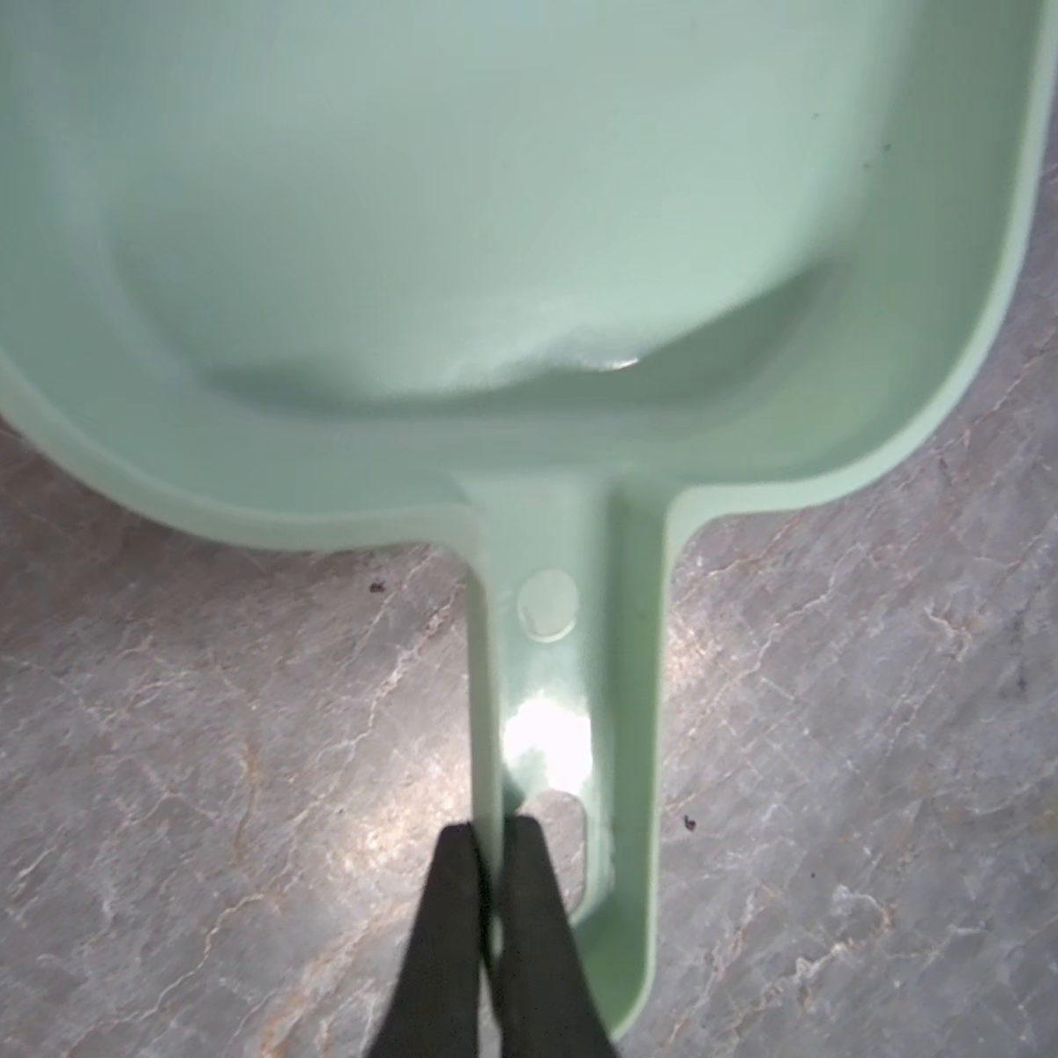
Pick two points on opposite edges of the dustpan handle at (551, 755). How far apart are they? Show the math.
Real size ≈ 2.7 cm
Opposite edges: (472, 752), (656, 760)
Apparent size = sqrt((656 - 472)^2 + (760 - 752)^2) = 184 px
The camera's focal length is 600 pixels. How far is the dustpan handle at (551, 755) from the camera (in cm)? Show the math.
Depth = focal length * real size / apparent size = 600 * 2.7 / 184 = 8.8 cm
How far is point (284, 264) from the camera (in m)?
0.103
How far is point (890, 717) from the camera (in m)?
0.181
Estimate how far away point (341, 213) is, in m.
0.103
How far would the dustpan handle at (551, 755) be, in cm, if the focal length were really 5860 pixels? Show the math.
Depth = focal length * real size / apparent size = 5860 * 2.7 / 184 = 86.0 cm
